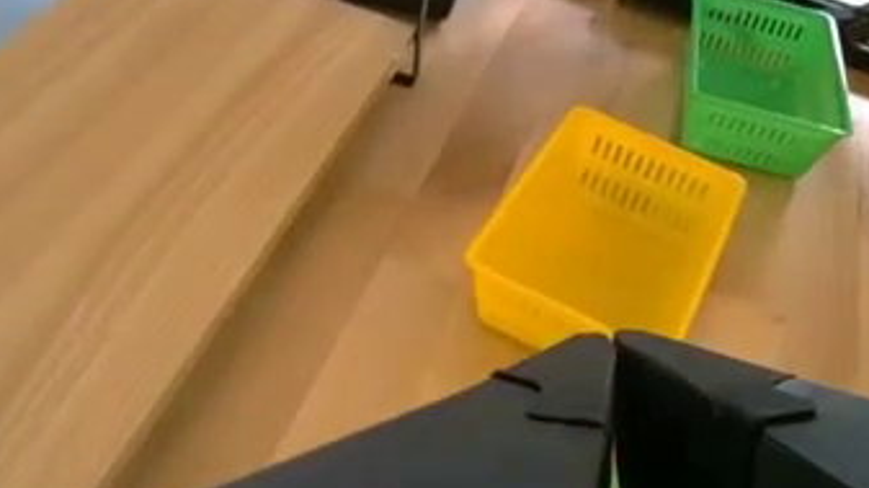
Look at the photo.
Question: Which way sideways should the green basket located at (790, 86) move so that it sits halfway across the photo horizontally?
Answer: left

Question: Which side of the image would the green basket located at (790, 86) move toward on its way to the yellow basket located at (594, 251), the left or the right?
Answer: left

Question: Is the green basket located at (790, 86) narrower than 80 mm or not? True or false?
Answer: false

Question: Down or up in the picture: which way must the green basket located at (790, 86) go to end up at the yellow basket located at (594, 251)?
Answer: down

